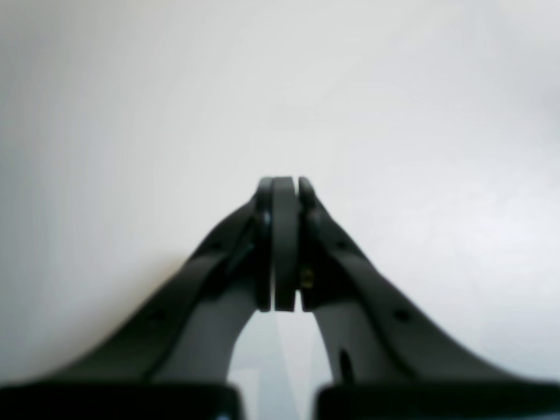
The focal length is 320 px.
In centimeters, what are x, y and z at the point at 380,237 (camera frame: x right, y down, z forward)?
(6.0, 1.7, 18.8)

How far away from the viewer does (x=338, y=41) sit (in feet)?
0.76

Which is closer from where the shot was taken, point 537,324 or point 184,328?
point 184,328

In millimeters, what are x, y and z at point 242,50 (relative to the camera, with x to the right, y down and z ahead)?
(-29, -124, 248)

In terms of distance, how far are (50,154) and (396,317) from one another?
0.28 m

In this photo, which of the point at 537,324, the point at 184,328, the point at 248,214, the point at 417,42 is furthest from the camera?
the point at 417,42

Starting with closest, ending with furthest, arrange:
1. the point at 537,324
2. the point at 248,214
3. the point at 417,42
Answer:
the point at 248,214
the point at 537,324
the point at 417,42

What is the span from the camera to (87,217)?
0.23 metres

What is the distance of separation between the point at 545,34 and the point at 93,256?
1.093 ft

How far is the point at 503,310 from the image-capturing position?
163 mm

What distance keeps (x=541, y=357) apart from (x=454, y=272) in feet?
0.18

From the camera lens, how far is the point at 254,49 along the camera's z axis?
246 millimetres

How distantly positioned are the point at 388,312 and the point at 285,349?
0.14 metres

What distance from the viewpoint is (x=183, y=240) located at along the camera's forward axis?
0.21 meters

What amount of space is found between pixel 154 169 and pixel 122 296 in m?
0.09

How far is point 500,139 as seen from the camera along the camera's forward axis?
0.19 metres

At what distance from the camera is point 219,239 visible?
0.298 feet

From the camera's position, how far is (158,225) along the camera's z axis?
219 millimetres

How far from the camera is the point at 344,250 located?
85mm

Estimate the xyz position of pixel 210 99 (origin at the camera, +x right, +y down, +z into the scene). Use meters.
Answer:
(-0.053, -0.084, 0.242)

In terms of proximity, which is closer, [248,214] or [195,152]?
[248,214]

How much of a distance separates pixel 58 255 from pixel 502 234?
284mm

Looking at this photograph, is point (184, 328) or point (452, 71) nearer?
point (184, 328)
